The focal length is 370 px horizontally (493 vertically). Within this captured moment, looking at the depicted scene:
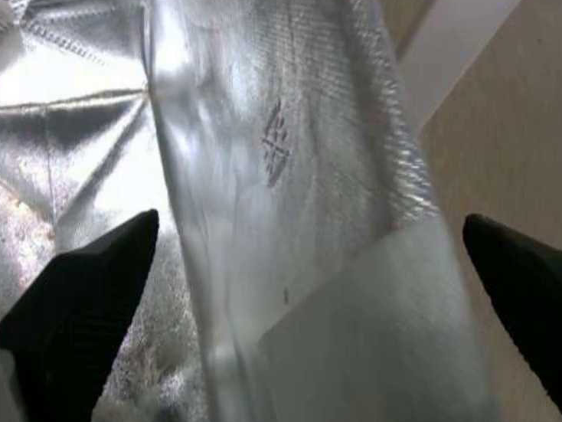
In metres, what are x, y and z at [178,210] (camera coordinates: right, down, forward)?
(-0.090, 0.000, 0.324)

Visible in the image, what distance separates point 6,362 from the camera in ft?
0.206

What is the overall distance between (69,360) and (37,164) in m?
0.290

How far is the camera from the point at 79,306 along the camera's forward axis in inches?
2.90

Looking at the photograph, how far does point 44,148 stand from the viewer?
0.311 meters

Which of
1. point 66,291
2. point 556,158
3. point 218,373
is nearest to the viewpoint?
point 66,291

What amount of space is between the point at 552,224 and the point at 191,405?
1.607 feet

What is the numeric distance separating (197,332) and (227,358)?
0.028 m

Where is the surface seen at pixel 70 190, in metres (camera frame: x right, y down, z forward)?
(-0.176, -0.013, 0.307)

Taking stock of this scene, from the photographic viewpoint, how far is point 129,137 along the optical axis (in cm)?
34.1

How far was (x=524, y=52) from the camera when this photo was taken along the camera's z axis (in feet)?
2.112

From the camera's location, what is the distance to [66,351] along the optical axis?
0.069m

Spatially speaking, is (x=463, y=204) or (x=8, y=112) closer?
(x=8, y=112)

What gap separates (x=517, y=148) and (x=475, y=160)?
93mm

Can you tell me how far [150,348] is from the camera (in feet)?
0.914

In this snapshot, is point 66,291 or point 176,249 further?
point 176,249

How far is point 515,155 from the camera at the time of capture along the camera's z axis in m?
0.523
